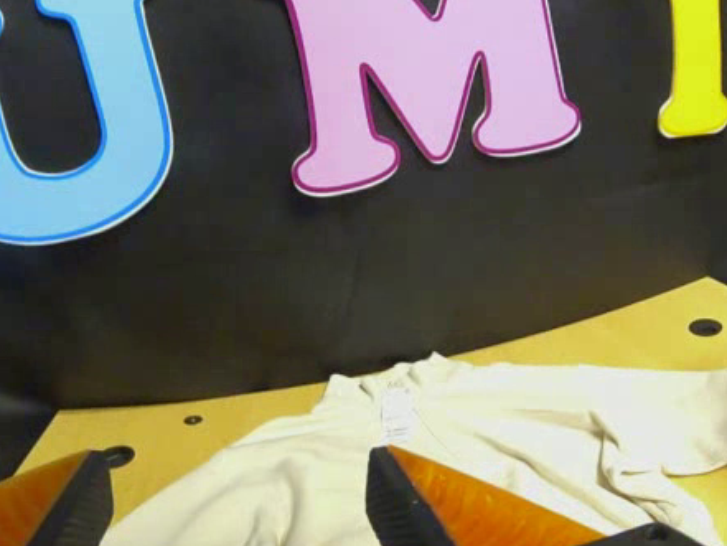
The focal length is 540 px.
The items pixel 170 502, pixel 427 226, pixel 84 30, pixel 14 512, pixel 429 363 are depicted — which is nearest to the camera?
pixel 14 512

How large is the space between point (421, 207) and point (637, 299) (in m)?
0.435

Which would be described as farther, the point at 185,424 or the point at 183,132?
the point at 185,424

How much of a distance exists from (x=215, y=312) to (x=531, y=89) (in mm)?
464

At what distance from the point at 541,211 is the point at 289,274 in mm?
313

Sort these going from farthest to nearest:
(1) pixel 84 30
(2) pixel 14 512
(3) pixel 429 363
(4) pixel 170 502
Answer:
(3) pixel 429 363 > (4) pixel 170 502 > (1) pixel 84 30 > (2) pixel 14 512

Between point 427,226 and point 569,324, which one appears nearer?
point 427,226

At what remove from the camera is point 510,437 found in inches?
22.15

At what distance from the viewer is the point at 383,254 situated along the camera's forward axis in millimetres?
603

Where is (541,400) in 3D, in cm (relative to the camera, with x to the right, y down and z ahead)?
(22.7, 17.8, 61.6)

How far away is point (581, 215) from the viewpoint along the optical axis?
0.629m

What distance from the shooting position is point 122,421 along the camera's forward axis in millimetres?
655

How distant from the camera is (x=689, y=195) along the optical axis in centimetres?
67.3

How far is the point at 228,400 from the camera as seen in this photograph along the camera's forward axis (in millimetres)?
712

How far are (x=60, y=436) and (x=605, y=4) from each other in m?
0.943

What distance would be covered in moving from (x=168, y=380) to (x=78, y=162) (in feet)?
1.195

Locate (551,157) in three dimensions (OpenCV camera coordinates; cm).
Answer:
(22.6, -14.4, 57.9)

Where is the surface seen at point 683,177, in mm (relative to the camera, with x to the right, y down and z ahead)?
(472, -135, 652)

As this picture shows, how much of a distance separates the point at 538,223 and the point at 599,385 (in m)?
0.244

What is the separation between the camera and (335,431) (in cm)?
62.1

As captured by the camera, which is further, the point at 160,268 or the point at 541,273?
the point at 541,273

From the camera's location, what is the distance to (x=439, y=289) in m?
0.657

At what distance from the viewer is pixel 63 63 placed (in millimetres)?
411
